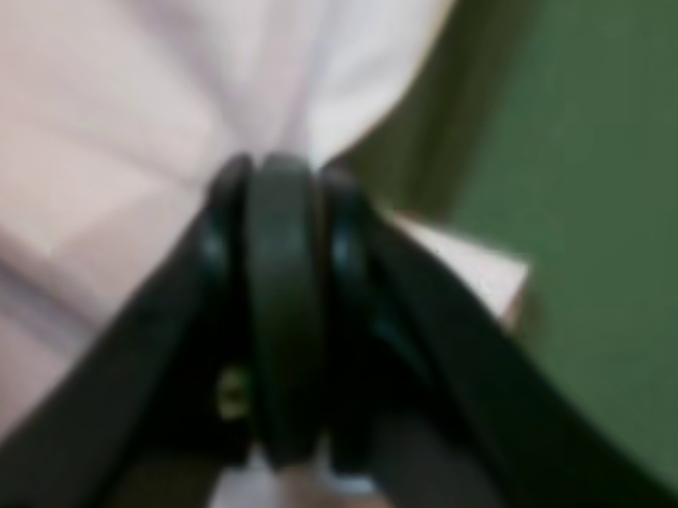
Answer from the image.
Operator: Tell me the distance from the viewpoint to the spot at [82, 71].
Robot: approximately 124 millimeters
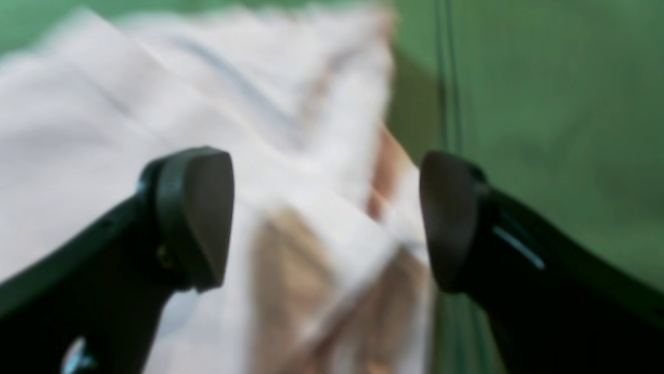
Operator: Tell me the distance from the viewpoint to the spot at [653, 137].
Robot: approximately 163 millimeters
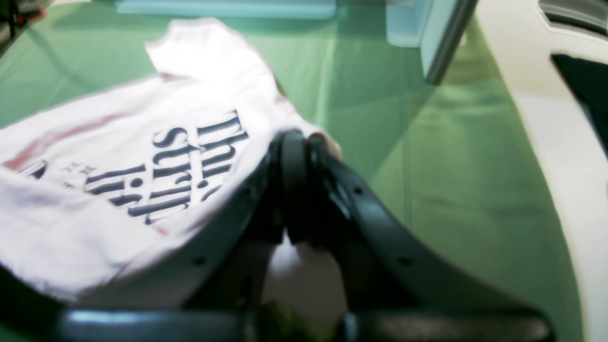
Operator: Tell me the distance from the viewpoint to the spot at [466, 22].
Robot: approximately 359 millimeters
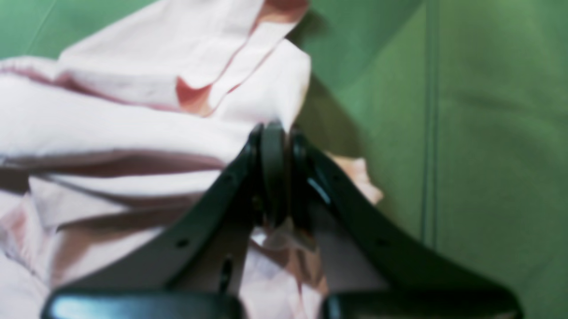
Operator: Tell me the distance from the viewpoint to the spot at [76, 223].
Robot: approximately 151 millimeters
